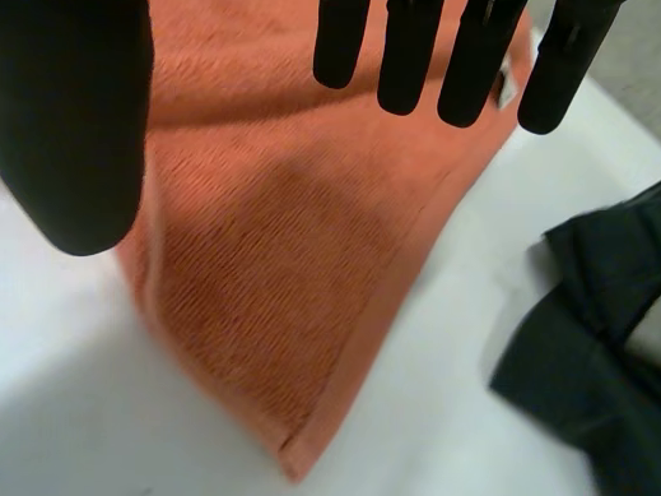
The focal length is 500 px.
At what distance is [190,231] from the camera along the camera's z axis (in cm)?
19.2

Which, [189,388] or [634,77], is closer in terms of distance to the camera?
[189,388]

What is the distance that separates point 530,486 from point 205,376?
0.138 metres

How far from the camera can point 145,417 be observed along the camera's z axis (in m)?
0.154

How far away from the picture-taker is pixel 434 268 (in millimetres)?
247

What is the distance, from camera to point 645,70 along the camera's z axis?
0.508 meters

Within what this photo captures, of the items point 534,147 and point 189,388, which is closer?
point 189,388

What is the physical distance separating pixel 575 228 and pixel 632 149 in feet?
0.981

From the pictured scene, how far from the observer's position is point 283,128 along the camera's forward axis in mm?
245

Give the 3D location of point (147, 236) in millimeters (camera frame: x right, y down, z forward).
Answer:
(-65, -4, 179)

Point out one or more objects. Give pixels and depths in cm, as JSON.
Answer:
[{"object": "orange towel", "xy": [275, 270], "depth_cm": 19.4}]

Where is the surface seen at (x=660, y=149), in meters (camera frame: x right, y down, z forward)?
(0.348, -0.103, 0.517)

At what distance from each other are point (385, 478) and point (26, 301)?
0.132 m

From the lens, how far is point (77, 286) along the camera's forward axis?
0.165 m

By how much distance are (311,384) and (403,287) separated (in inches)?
2.60

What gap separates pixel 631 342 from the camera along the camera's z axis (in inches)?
8.66

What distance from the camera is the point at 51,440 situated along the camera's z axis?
0.140 m

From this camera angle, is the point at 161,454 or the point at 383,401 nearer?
the point at 161,454
